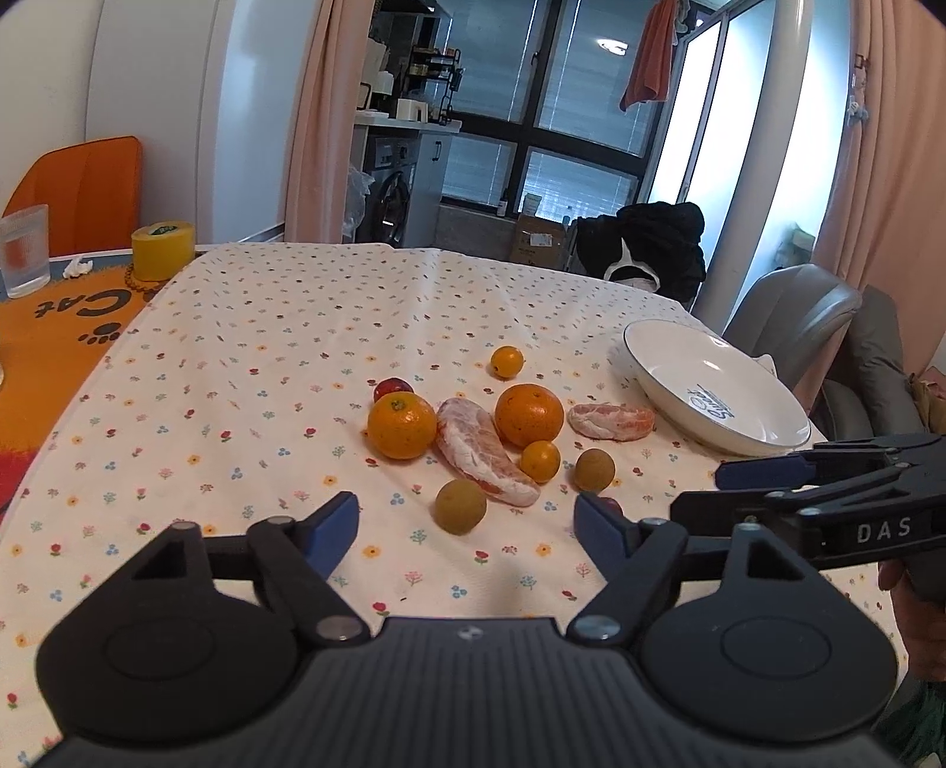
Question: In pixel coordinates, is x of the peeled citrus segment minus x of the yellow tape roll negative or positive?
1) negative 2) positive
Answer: 2

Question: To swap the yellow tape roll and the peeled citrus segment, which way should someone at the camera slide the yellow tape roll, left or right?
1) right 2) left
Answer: 1

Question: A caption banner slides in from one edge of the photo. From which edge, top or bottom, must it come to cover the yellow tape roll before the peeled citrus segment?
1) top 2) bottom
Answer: 1

